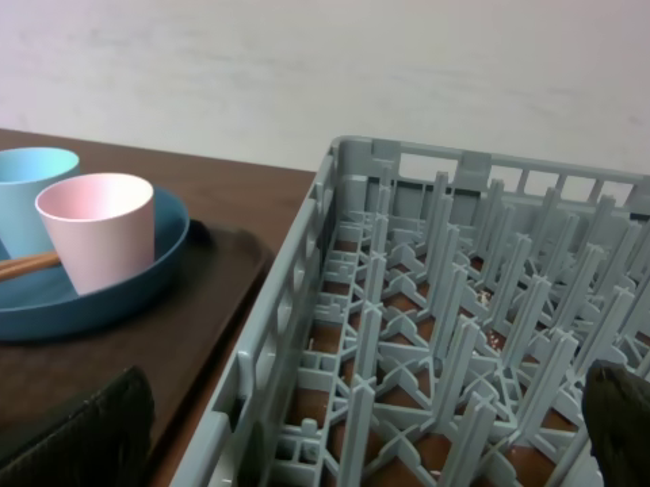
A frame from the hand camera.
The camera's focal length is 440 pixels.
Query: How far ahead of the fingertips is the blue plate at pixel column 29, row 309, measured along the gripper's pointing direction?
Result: 15.2 cm
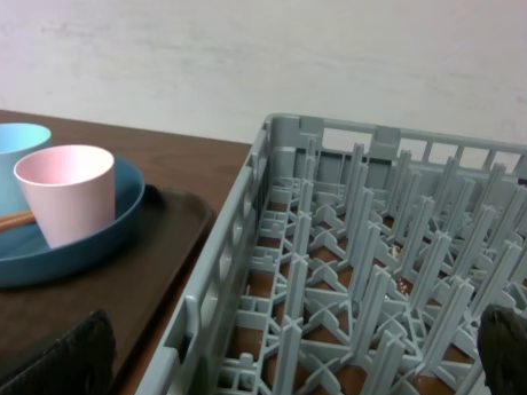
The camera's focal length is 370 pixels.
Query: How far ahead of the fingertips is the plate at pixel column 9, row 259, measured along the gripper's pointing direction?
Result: 15.3 cm
